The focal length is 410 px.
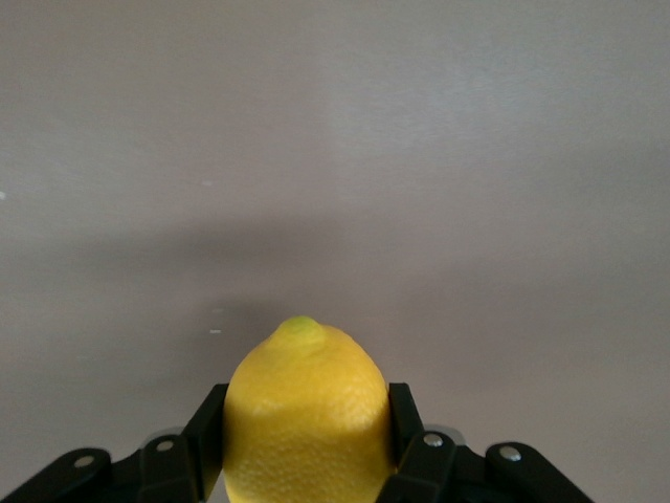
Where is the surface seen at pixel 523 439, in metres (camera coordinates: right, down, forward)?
(0.136, 0.136, 0.293)

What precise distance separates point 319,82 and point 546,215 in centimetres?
16.7

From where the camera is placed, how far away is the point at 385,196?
0.258 metres

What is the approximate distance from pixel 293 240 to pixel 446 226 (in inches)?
3.91

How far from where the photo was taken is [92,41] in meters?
0.238

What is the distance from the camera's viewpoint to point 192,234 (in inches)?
10.29

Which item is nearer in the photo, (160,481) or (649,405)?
(160,481)

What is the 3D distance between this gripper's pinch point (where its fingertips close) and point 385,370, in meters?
0.127

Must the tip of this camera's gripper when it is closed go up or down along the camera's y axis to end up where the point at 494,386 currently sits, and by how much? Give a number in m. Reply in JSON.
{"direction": "down", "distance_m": 0.034}

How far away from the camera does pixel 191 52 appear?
0.788 ft

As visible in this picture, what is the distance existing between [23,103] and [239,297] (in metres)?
0.176

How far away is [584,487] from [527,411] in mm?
81

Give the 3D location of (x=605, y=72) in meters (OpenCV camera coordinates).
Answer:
(0.164, -0.110, 0.245)

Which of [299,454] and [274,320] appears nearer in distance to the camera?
[299,454]

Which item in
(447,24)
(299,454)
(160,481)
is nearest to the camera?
(160,481)

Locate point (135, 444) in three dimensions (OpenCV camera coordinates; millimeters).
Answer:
(-146, 138, 289)

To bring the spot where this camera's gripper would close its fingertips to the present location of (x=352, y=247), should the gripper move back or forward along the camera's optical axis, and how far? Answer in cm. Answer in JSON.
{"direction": "forward", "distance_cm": 10.0}

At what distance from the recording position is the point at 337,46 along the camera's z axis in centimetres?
24.0

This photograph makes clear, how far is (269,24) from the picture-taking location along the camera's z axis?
23.8 cm

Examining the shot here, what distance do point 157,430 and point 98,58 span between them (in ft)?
0.815

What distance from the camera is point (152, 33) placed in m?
0.238

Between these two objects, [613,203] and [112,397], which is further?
[112,397]

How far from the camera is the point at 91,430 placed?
28.8cm

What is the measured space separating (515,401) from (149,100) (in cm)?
31.6

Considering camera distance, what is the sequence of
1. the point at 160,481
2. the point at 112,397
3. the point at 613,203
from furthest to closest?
the point at 112,397
the point at 613,203
the point at 160,481

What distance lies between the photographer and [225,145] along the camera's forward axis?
251 mm

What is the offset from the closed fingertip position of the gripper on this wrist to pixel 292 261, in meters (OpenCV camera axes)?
(-0.019, -0.054, 0.102)
